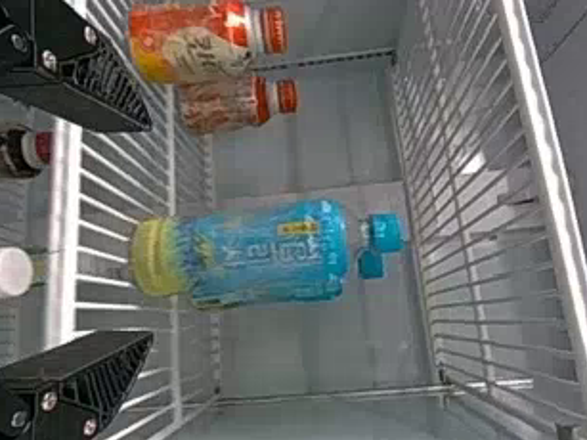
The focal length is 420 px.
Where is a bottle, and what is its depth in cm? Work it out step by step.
Pixel: (197, 43)
Edges: (131, 45), (285, 38)
Span in the image = √((285 − 131)² + (45 − 38)²) = 154 px
Real span ≈ 12.7 cm
Distance from the camera = focal length × real span ÷ span in the image = 420 × 12.7 ÷ 154 = 34.6 cm
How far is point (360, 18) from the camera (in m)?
0.529
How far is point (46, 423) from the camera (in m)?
0.113
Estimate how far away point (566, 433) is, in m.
0.237
